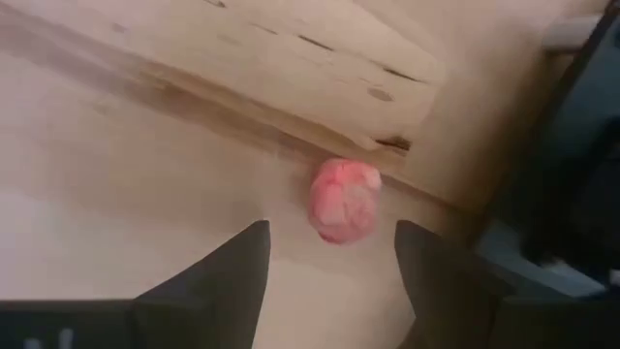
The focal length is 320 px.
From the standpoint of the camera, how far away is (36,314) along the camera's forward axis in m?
0.034

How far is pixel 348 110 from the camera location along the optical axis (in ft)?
0.370

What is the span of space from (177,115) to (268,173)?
0.035 meters

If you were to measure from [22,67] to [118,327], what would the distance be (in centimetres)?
8.6

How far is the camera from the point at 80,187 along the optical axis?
0.097m

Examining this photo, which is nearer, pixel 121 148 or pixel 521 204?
pixel 121 148

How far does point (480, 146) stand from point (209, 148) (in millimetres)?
112

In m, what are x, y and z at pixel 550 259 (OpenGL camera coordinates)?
(0.099, -0.034, -0.127)

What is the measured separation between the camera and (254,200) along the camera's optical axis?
11.4cm

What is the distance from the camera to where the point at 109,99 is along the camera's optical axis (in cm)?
9.1

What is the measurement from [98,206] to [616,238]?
162 millimetres

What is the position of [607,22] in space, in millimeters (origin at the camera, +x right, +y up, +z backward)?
(98, 50, -102)

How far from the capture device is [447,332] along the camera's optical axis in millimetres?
75

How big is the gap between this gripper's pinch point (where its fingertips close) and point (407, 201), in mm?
42

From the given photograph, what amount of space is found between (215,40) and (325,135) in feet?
0.155

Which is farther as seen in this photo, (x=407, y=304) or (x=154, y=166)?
(x=407, y=304)

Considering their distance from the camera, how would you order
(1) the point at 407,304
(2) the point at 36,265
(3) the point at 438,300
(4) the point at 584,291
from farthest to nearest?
(1) the point at 407,304 → (4) the point at 584,291 → (2) the point at 36,265 → (3) the point at 438,300

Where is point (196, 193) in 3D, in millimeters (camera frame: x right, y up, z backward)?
(-38, -6, -108)

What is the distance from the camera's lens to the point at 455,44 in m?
0.116

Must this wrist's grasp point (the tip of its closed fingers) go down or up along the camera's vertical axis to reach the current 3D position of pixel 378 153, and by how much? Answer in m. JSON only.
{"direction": "up", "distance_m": 0.028}

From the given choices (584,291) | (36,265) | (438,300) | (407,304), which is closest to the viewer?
(438,300)

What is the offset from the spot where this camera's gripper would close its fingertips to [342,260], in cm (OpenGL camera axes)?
(0.5, -1.7, -2.6)

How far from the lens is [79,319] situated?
3.5 centimetres

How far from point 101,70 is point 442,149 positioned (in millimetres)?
124

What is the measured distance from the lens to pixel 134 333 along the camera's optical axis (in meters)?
0.036

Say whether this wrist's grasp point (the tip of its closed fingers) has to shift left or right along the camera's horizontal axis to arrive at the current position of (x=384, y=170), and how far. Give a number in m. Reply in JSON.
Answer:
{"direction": "right", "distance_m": 0.020}

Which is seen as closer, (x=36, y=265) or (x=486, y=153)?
(x=36, y=265)
